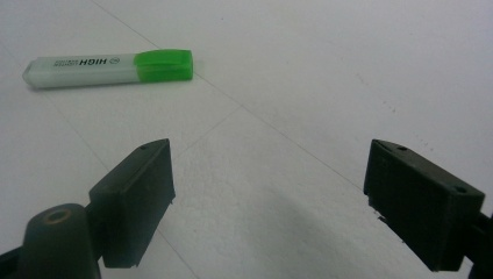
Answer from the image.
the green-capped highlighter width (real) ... 2.1 centimeters
